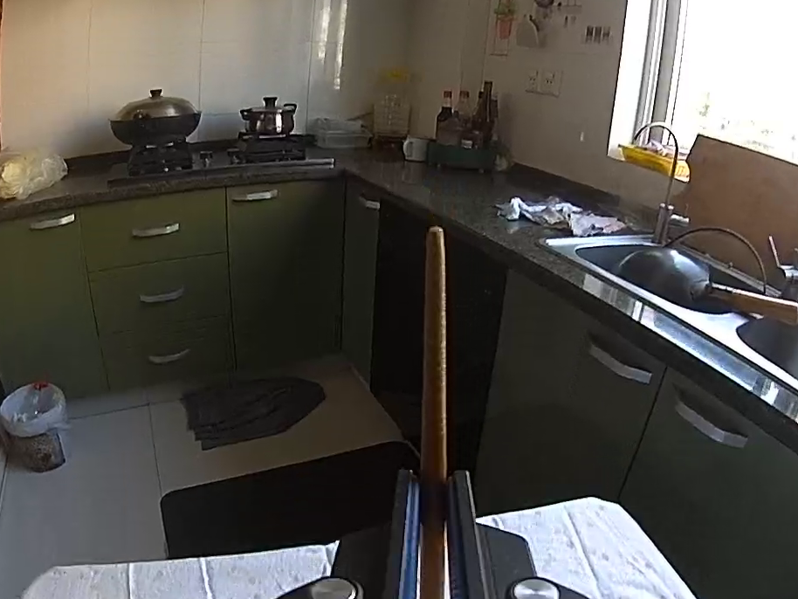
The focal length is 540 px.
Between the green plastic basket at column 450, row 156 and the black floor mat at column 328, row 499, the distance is 1.183 m.
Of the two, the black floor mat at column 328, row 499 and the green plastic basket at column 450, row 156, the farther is the green plastic basket.
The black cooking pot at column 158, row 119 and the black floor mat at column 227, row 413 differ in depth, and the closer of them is the black cooking pot.
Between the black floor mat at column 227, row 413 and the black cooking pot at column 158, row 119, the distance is 1.018 m.
